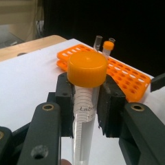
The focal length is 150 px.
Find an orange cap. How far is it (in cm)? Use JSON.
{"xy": [86, 73], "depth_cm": 8.5}
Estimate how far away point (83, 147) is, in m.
0.111
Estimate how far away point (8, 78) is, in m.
0.374
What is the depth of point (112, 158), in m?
0.258
